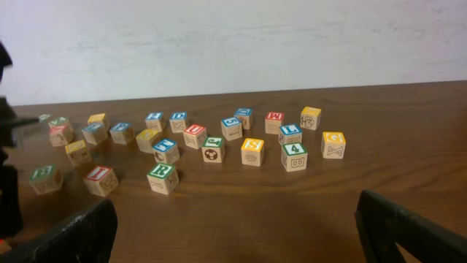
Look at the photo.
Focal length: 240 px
To reach the cube located at <253, 145> starting at the block located at <163, 177>, which would be the wrong way to move in the image, left or right?
=> left
Which side of the block located at <163, 177> needs a block so the cube located at <253, 145> can't slide sideways into it, left or right, from the camera's view?
=> right
